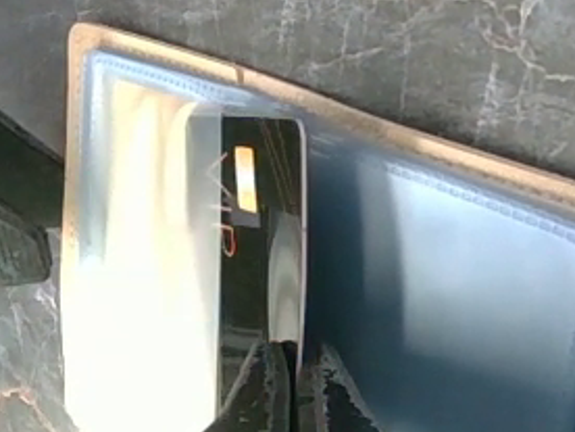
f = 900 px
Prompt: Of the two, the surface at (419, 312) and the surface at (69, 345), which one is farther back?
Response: the surface at (69, 345)

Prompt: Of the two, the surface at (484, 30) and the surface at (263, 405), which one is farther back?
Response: the surface at (484, 30)

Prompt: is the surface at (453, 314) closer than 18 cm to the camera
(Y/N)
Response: Y

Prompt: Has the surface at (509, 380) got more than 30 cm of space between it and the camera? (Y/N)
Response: N

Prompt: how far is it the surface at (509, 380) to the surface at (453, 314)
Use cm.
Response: about 1.3 cm

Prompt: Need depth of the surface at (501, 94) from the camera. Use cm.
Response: about 13.0 cm

